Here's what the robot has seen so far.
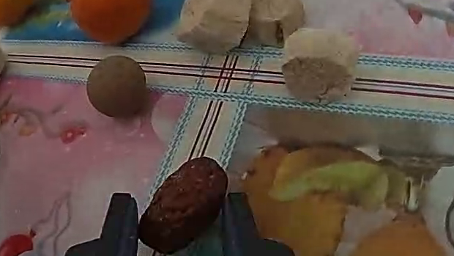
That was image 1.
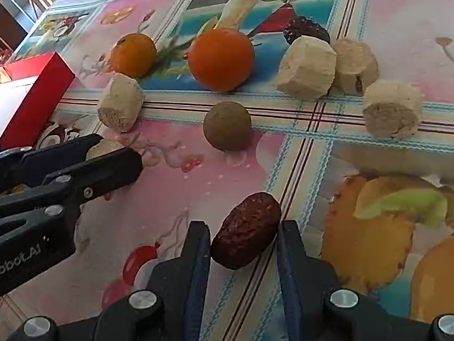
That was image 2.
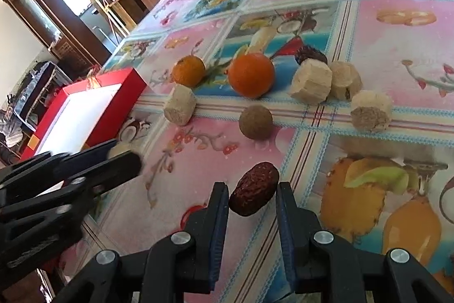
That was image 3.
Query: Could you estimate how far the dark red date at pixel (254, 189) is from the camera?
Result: 11.4cm
